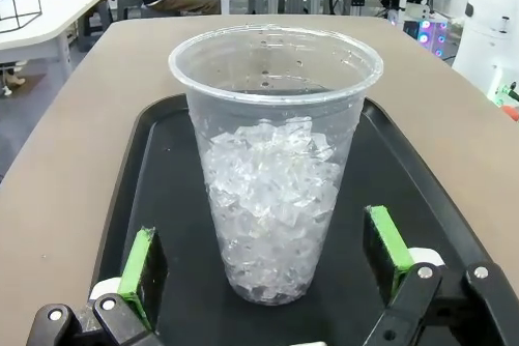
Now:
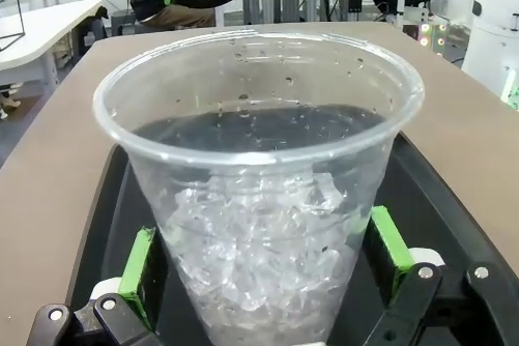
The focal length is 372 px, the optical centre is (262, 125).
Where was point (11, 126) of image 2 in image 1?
[15, 103]
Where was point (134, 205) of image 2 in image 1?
[156, 165]
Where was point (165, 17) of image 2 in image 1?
[171, 1]
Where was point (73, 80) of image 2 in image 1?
[92, 58]
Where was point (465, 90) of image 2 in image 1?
[450, 84]
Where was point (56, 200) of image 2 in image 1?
[86, 160]
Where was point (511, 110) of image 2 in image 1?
[491, 104]
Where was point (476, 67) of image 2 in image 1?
[465, 65]
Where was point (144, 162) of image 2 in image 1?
[208, 103]
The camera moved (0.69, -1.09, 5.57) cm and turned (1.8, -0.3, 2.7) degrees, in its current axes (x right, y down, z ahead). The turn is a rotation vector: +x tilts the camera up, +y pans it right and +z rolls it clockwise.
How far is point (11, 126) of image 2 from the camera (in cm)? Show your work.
In image 1: (15, 103)
Lens distortion: too large to triangulate
Depth by eye ≈ 216.6 cm
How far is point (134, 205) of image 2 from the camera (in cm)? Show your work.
In image 1: (156, 165)
Lens distortion: too large to triangulate
Depth by eye ≈ 27.3 cm
